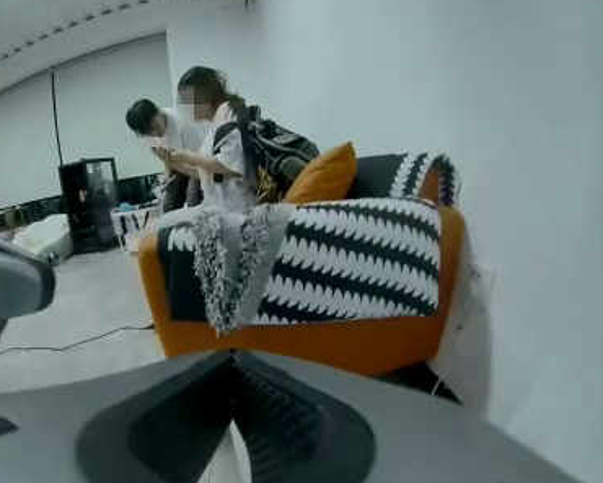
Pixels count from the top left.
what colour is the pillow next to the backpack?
mustard orange
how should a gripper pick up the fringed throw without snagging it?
pinch a flat part, avoid the fringe
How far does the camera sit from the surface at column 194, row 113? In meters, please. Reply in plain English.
It's 0.990 m away.
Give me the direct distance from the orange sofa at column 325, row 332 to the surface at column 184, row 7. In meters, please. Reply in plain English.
Straight line: 3.390 m.
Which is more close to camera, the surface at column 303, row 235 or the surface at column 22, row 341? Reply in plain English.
It's the surface at column 303, row 235.
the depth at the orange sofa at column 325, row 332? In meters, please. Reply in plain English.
0.475 m.
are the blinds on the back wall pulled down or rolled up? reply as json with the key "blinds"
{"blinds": "pulled down"}
